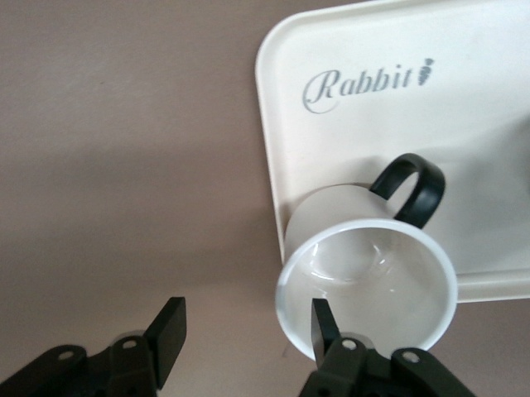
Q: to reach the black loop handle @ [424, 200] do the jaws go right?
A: yes
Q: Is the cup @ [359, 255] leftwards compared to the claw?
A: no
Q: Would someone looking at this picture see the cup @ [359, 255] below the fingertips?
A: No.
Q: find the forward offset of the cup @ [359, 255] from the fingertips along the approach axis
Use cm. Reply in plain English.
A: Along the gripper's pointing direction, the cup @ [359, 255] lies ahead of the fingertips by 8cm.
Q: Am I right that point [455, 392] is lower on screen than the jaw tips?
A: Yes.
